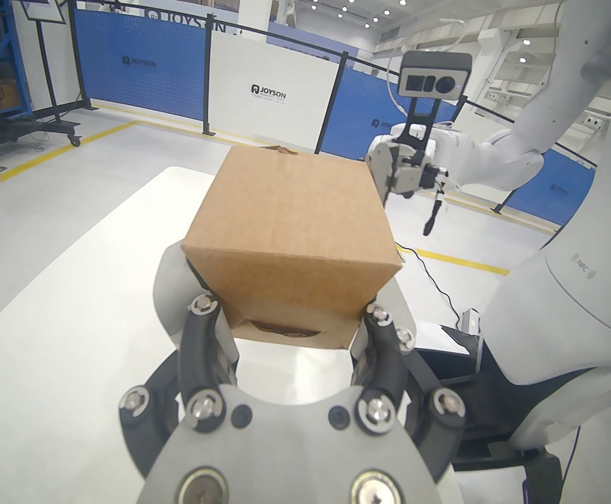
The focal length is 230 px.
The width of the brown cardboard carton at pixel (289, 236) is 7.7 cm.
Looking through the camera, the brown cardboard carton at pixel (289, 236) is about 8.4 cm away.
